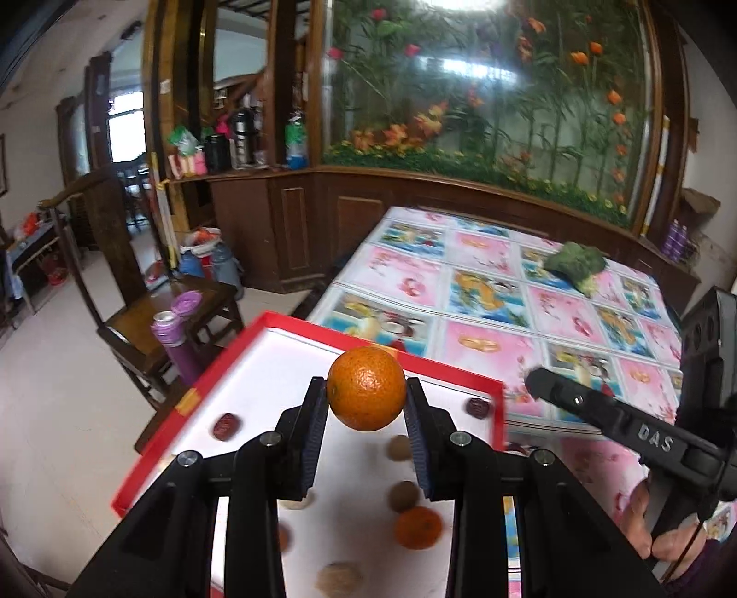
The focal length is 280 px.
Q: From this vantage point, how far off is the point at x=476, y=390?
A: It's roughly 26.2 centimeters from the lens.
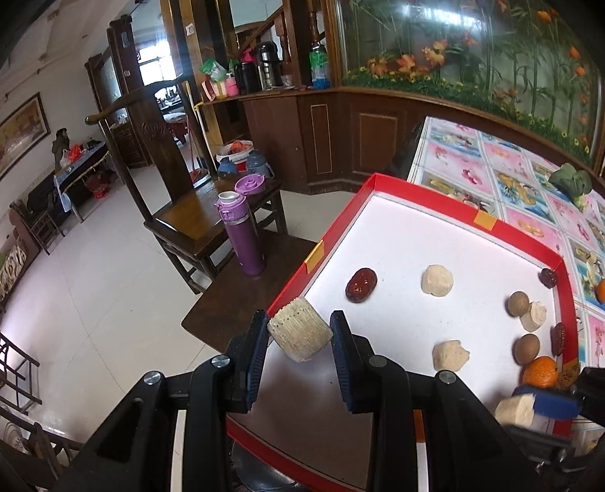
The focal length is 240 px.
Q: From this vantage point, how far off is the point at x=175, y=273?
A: It's roughly 124.9 centimeters from the lens.
